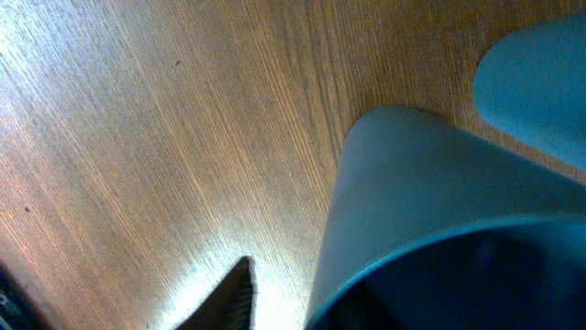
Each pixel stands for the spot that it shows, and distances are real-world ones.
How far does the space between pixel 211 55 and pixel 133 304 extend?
24.2cm

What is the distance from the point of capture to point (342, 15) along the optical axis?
191mm

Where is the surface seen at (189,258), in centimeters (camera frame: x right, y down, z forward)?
(-9.2, 8.2, 26.0)

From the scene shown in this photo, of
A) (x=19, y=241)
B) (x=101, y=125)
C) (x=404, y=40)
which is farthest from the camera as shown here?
(x=19, y=241)

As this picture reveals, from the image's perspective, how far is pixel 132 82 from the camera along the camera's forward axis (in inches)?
8.40

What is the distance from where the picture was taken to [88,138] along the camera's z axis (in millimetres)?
229

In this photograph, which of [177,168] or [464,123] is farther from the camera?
[177,168]

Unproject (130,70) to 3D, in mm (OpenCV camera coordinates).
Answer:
(-117, -68, 211)

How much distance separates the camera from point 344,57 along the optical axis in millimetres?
199

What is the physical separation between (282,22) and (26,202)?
0.857ft

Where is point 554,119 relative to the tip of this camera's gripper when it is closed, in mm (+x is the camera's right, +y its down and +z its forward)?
(119, -55, 38)

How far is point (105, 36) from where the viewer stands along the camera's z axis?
0.204 metres

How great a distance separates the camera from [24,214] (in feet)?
0.840

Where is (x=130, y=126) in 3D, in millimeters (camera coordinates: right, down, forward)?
(-124, -30, 224)

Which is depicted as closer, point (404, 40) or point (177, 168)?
point (404, 40)

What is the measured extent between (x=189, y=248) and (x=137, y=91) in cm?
13.4

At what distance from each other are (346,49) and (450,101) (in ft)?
0.264

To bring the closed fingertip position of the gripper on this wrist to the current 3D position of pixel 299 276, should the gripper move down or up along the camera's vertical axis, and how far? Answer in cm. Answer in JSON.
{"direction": "down", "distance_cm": 6.2}

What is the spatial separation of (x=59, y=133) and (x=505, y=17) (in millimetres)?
327

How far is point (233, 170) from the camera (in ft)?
0.755

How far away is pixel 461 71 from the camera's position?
19.7cm

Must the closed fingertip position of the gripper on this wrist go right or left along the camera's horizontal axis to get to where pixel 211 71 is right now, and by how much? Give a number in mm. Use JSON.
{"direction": "left", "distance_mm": 57}

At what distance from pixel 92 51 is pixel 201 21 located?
0.084 meters

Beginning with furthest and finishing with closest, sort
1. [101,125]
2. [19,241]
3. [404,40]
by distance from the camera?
[19,241]
[101,125]
[404,40]

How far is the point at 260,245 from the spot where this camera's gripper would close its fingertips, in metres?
0.160

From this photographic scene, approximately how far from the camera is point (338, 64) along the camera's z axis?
201mm

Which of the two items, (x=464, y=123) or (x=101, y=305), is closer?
(x=464, y=123)
